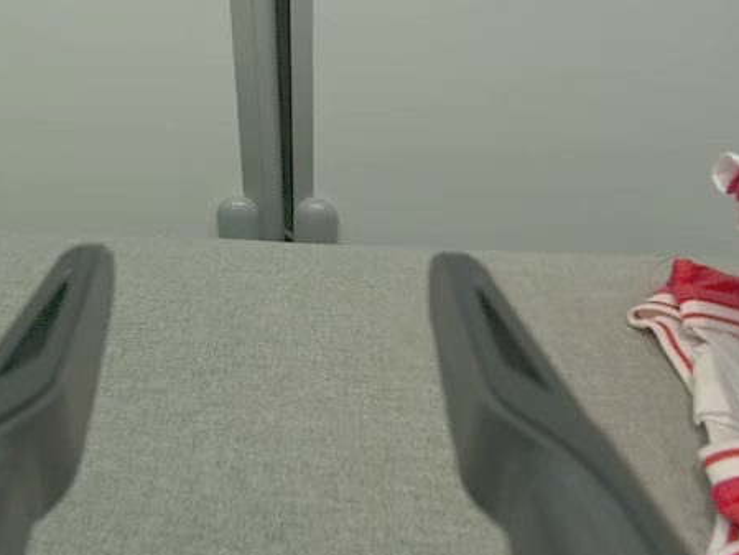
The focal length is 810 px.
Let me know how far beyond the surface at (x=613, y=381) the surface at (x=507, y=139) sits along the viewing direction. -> Around 35.1 centimetres.
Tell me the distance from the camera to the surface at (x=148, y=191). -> Around 72.9 centimetres.
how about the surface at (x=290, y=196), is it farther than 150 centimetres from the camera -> No.
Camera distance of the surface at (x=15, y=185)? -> Around 73.1 centimetres.
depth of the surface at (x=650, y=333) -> Around 37.0 centimetres.
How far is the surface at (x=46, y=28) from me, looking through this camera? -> Around 64.6 centimetres.
